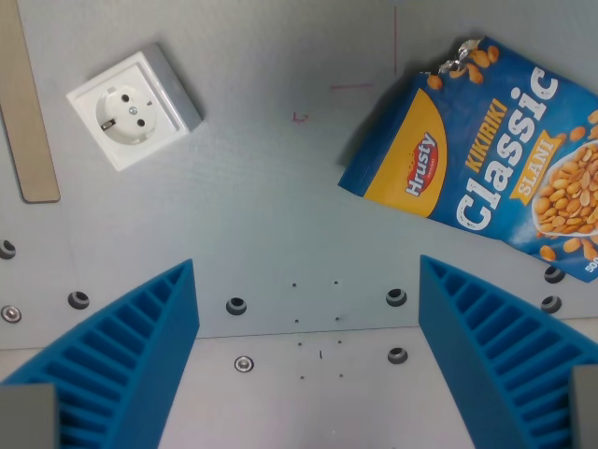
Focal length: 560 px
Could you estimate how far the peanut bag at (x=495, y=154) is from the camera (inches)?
20.0
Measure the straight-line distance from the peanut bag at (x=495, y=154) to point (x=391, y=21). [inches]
6.0
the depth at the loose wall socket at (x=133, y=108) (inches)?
19.3
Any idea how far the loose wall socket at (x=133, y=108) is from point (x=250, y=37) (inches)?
4.9
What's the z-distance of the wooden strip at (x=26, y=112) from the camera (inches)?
21.7
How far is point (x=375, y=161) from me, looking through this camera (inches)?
20.3
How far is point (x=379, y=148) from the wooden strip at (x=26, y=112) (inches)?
13.4
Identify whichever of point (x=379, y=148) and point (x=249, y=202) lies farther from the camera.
point (x=249, y=202)
